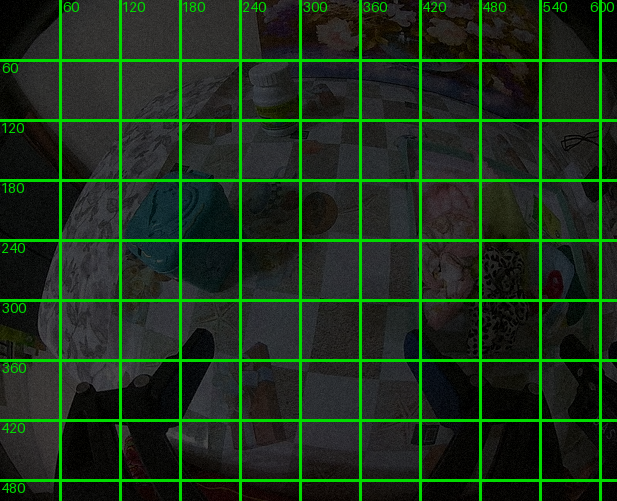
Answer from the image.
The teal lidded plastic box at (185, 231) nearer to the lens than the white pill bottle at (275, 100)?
Yes
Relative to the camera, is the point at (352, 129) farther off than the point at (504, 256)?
Yes
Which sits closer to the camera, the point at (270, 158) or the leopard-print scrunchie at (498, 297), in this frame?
The point at (270, 158) and the leopard-print scrunchie at (498, 297) differ in depth, and the closer of them is the leopard-print scrunchie at (498, 297).
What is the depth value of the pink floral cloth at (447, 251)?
The distance from the camera to the pink floral cloth at (447, 251) is 16.8 cm.
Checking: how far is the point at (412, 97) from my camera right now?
The point at (412, 97) appears at a camera distance of 30.8 cm.
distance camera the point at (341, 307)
From where the picture was taken, the point at (341, 307) is about 20.3 cm away.
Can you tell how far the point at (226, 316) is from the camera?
The distance from the camera to the point at (226, 316) is 20.9 cm.
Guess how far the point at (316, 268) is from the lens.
The point at (316, 268) has a depth from the camera of 21.8 cm.
